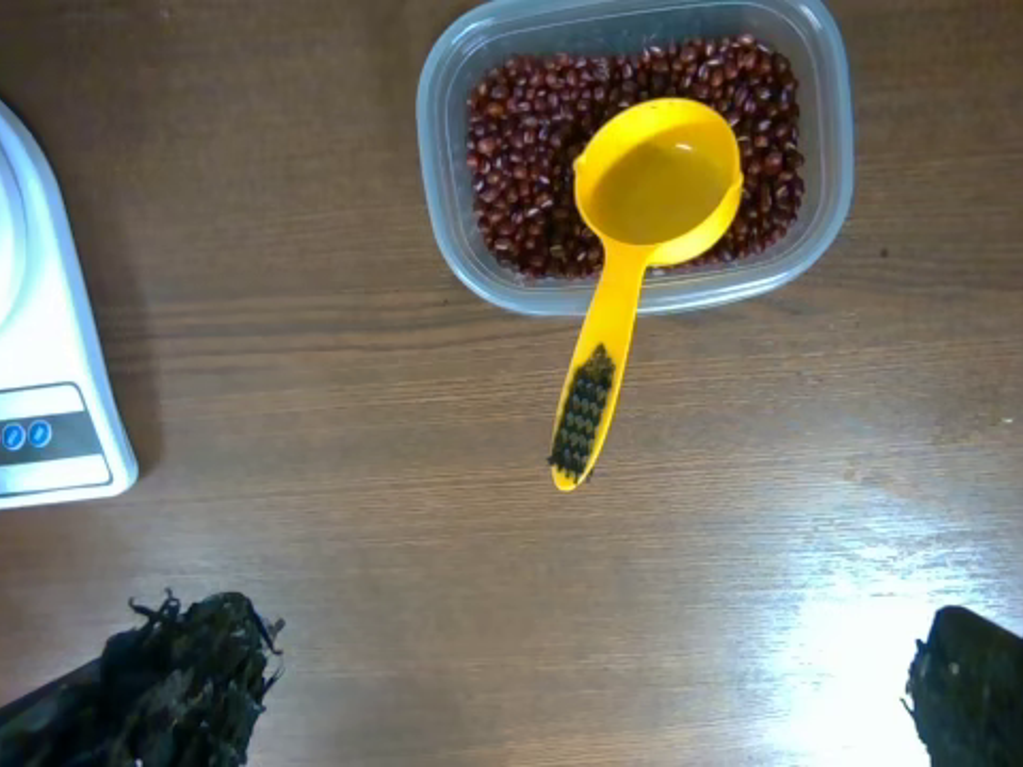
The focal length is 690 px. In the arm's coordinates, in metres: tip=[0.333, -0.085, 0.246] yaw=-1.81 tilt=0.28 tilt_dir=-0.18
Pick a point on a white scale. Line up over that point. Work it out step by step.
White scale: at (22, 429)
Going straight down, the gripper lands at: (607, 415)
Error right in the image ~ -0.294 m
Error up in the image ~ -0.026 m
Image right, in the arm's axes = (cos(yaw), sin(yaw)) = (cos(-1.81), sin(-1.81)) = (-0.237, -0.972)
Image up, in the arm's axes = (-sin(yaw), cos(yaw)) = (0.972, -0.237)
Move = error right * image right + error up * image up = -0.294 * (-0.237, -0.972) + (-0.026) * (0.972, -0.237) = (0.044, 0.292) m
Target = tip + move = (0.333, -0.085) + (0.044, 0.292) = (0.377, 0.207) m
Distance to move = sqrt(0.044**2 + 0.292**2) = 0.295 m
Lined up to begin with (within 0.02 m)? 0.295 >= 0.02, so no
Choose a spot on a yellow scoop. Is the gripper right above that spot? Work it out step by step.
Yellow scoop: at (657, 167)
Going straight down, the gripper lands at: (607, 415)
Error right in the image ~ 0.019 m
Error up in the image ~ 0.093 m
Image right, in the arm's axes = (cos(yaw), sin(yaw)) = (cos(-1.81), sin(-1.81)) = (-0.237, -0.972)
Image up, in the arm's axes = (-sin(yaw), cos(yaw)) = (0.972, -0.237)
Move = error right * image right + error up * image up = 0.019 * (-0.237, -0.972) + 0.093 * (0.972, -0.237) = (0.086, -0.041) m
Target = tip + move = (0.333, -0.085) + (0.086, -0.041) = (0.419, -0.126) m
Distance to move = sqrt(0.086**2 + (-0.041)**2) = 0.095 m
Lined up (within 0.02 m)? 0.095 >= 0.02, so no
